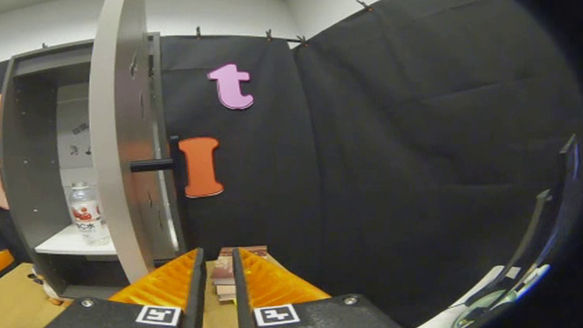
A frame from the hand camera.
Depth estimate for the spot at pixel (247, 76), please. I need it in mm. I'd say 1088 mm.
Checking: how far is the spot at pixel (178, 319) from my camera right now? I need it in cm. The spot at pixel (178, 319) sits about 6.0 cm away.
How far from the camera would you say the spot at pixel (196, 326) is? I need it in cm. It's about 6.3 cm away.
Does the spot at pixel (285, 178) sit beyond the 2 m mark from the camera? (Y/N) N
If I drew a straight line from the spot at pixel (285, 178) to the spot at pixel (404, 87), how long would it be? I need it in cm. ~67.8 cm
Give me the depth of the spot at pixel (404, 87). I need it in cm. Depth: 82.3 cm.
